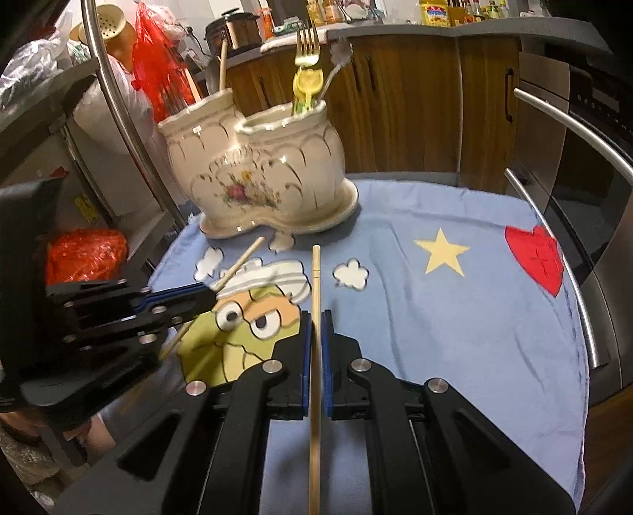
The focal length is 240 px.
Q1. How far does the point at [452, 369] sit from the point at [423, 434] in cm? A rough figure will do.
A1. I'd say 9 centimetres.

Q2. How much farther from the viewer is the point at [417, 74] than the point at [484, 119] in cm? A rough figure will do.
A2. I'd say 14 centimetres.

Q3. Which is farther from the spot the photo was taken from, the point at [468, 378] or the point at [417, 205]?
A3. I think the point at [417, 205].

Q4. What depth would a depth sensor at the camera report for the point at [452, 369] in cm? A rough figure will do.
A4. About 13 centimetres from the camera.

